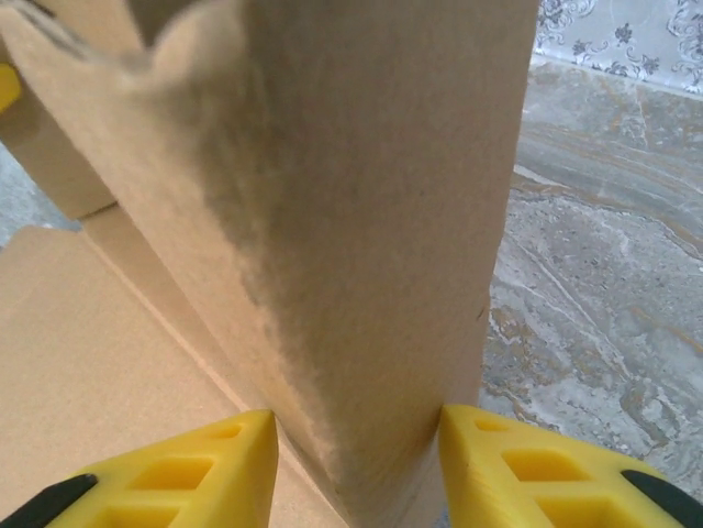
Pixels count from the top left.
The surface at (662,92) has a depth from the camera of 29.6 cm.
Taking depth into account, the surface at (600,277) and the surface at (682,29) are 19.0 cm apart.
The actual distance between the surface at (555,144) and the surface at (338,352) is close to 29.0 cm.
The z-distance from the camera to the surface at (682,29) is 28.7 cm.
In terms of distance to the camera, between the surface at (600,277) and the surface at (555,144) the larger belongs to the surface at (555,144).
